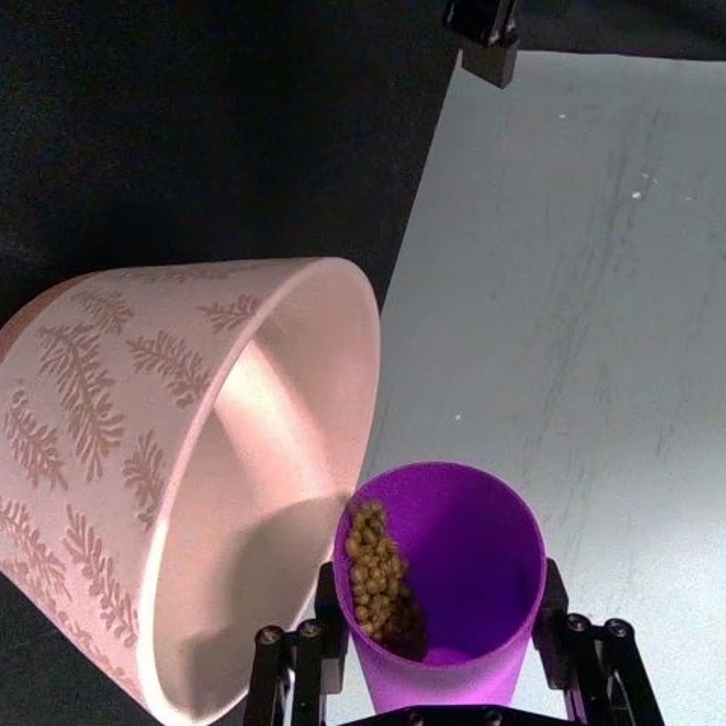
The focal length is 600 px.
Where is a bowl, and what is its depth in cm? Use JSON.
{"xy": [67, 410], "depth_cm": 13.2}
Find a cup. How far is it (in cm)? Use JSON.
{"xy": [466, 561], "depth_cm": 16.8}
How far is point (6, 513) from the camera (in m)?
0.14
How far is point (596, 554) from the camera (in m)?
0.69
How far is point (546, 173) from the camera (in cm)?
75.9
